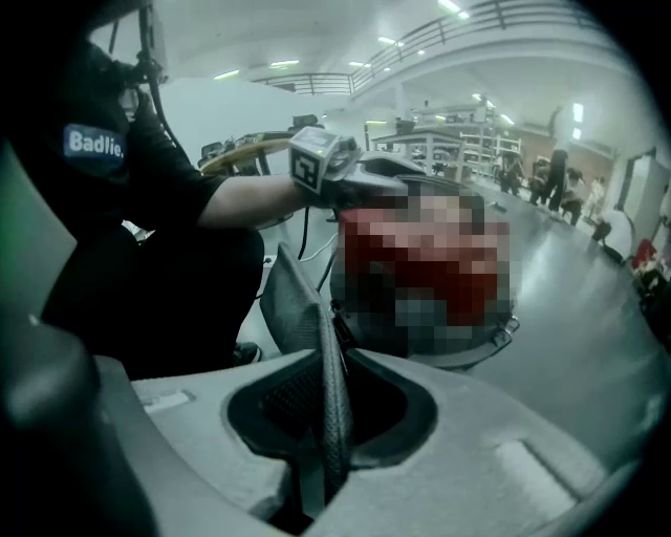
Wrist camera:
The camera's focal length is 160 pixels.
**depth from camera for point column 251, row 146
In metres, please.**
0.89

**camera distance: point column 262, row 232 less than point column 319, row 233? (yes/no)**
No

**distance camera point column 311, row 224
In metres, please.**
1.30

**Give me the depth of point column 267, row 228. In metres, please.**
1.45

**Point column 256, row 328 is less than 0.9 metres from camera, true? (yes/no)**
Yes

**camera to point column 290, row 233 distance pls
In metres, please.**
1.24

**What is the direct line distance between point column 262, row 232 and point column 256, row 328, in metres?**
1.08

